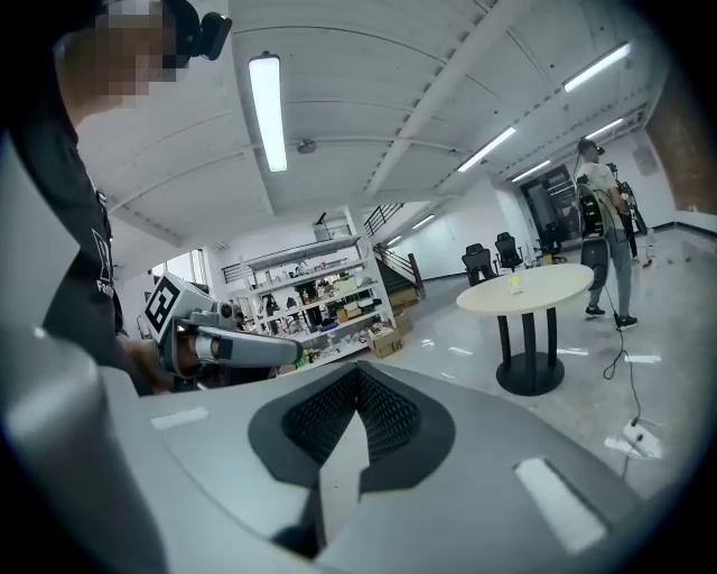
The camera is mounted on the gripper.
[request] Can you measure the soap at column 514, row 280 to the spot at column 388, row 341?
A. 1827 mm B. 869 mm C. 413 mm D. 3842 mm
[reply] A.
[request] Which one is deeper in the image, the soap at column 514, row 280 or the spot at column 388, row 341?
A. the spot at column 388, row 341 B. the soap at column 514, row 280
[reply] A.
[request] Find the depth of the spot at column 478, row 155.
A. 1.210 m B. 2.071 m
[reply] B.
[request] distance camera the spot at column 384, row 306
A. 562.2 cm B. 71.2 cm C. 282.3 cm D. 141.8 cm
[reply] C.
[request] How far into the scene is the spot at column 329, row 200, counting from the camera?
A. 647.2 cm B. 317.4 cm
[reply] B.
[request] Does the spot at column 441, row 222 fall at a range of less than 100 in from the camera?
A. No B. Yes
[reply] A.
